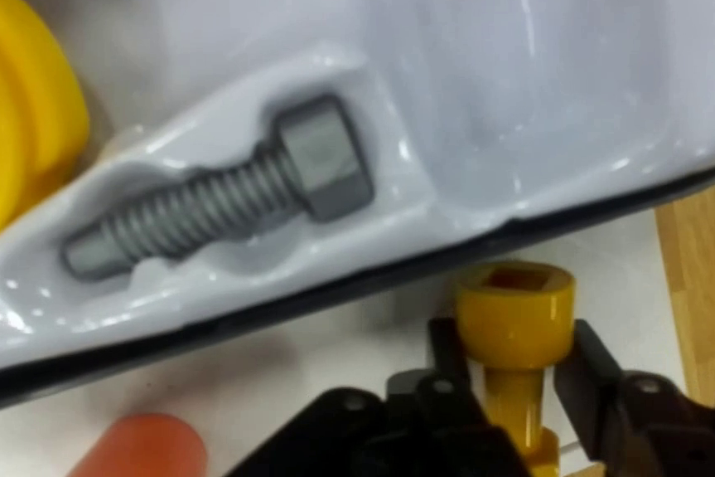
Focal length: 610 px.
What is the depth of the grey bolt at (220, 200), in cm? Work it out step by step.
Actual size: about 5.4 cm
Opposite edges: (64, 265), (359, 144)
Apparent size = sqrt((359 - 64)^2 + (265 - 144)^2) = 319 px
Depth = focal length * actual size / apparent size = 610 * 5.4 / 319 = 10.3 cm
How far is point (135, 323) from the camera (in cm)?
10.4
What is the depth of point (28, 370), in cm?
10.9
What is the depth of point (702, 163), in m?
0.107
